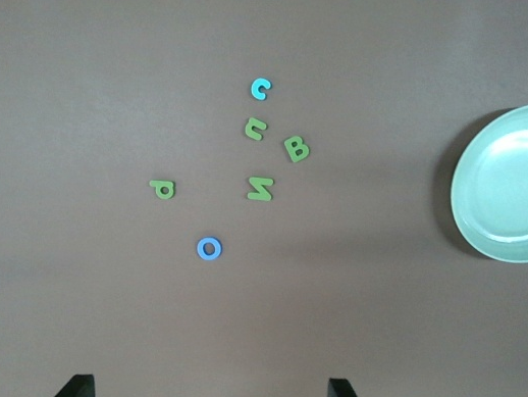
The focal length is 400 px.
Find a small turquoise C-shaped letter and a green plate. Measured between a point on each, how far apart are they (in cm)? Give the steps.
Small turquoise C-shaped letter: pixel (261, 83), depth ≈ 49.2 cm
Green plate: pixel (506, 177), depth ≈ 50.7 cm
Gap in the image plane ≈ 33.8 cm
Depth gap = 50.7 - 49.2 = 1.5 cm
Straight-line distance = √(gap in the image plane² + depth gap²) = √(33.8² + 1.5²) = 33.8 cm
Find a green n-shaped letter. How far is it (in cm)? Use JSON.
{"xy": [261, 195], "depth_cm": 52.9}
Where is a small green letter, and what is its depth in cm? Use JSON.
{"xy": [298, 149], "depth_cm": 51.0}
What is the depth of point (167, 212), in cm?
54.6
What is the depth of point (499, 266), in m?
0.54
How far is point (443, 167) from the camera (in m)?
0.51
